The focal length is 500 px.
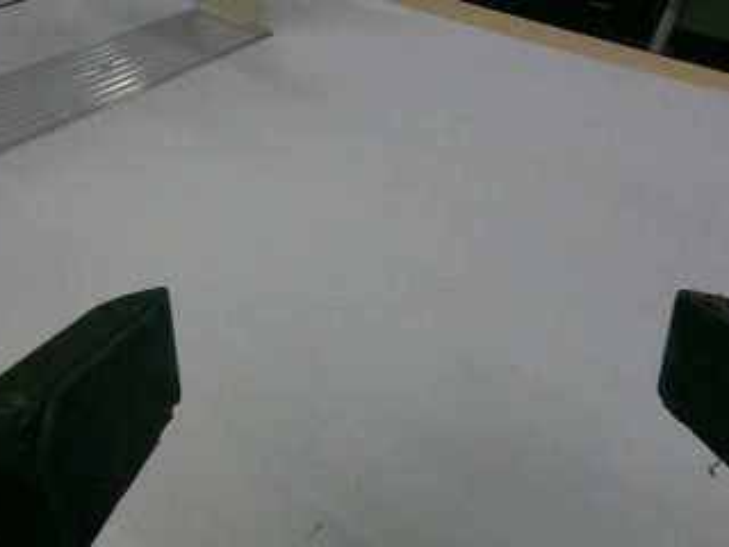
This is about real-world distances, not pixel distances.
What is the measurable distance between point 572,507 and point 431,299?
94 millimetres

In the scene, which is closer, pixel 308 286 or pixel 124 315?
pixel 124 315

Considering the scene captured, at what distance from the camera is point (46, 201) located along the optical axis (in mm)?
261

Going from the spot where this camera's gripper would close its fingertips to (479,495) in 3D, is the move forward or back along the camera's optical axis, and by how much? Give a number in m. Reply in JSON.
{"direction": "forward", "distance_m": 0.048}

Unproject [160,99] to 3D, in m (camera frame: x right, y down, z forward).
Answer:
(-0.136, -0.117, 0.332)

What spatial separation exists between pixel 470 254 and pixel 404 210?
1.70 inches

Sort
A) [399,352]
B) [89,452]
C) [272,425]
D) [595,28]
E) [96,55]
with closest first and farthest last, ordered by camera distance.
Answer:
1. [89,452]
2. [272,425]
3. [399,352]
4. [96,55]
5. [595,28]

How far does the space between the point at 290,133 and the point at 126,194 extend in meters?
0.101

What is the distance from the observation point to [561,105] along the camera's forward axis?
12.81 inches

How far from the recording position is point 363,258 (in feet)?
0.760

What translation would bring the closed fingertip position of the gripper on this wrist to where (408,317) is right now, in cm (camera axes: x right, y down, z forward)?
(0.8, 1.2, 9.6)

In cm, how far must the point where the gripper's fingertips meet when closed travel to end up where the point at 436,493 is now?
8.2

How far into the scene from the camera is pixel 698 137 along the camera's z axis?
0.299 m

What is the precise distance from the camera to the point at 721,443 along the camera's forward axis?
7.7 centimetres

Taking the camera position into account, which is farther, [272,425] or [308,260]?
[308,260]

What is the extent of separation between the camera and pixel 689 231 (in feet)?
0.797

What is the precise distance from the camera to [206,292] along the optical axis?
21.9 centimetres

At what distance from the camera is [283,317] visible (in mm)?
209

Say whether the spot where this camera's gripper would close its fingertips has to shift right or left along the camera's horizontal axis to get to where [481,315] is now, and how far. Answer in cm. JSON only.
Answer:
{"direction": "right", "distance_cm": 3.9}

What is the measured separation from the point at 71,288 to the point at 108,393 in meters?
0.180

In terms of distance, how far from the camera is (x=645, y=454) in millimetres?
168

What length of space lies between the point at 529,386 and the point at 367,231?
0.345 feet

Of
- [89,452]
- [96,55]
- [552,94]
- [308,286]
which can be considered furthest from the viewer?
[96,55]

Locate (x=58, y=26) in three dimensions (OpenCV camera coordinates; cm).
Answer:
(-25.3, -20.4, 41.0)

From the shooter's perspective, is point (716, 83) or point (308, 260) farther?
point (716, 83)

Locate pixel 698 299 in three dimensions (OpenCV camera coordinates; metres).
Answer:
(0.056, 0.004, 0.082)

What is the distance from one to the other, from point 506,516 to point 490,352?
62mm
